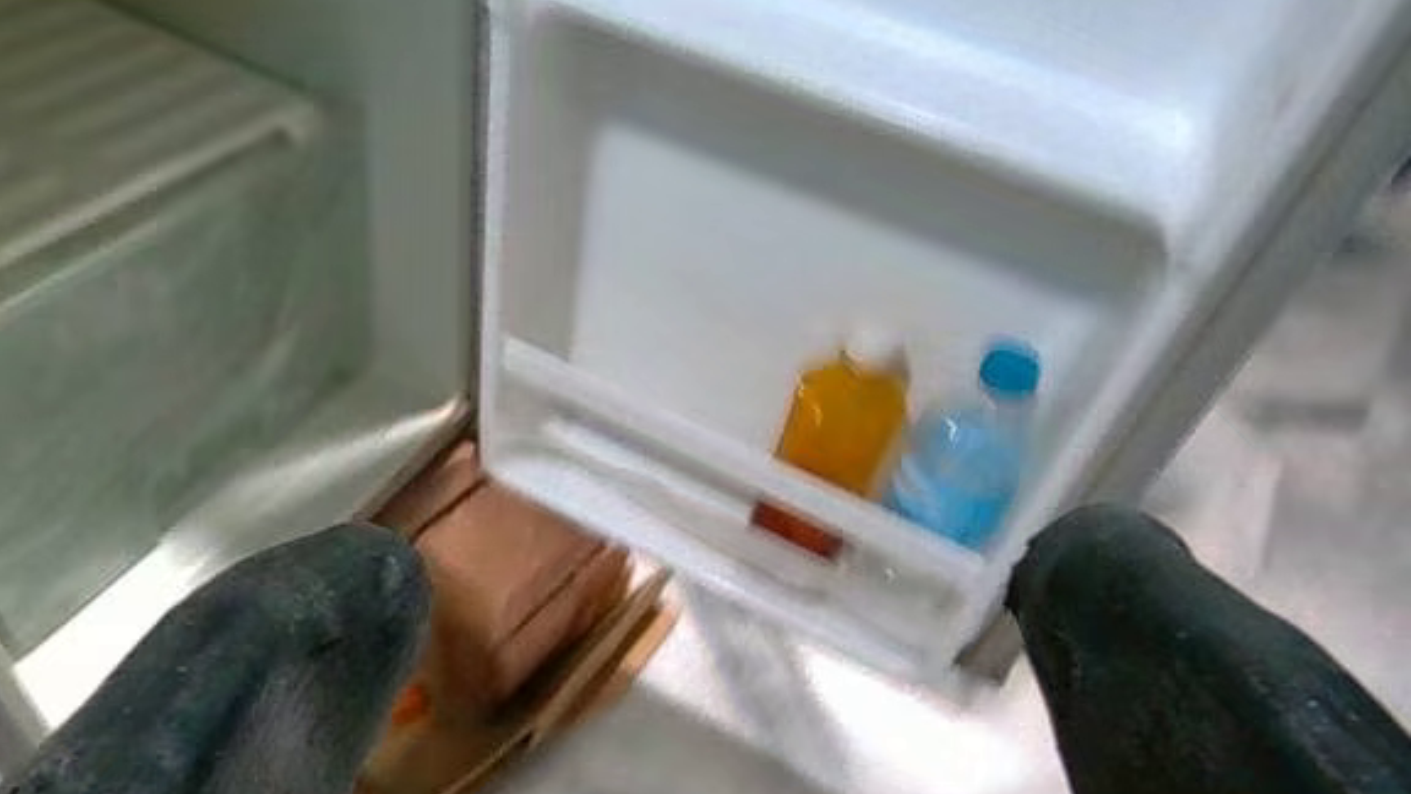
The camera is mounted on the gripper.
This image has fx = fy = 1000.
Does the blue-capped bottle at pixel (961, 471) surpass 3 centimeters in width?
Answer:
yes
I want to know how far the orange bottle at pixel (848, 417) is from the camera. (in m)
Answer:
0.49 meters
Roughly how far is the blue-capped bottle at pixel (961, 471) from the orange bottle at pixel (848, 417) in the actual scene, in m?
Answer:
0.06 meters
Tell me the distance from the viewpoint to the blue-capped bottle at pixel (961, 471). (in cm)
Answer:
47 centimeters
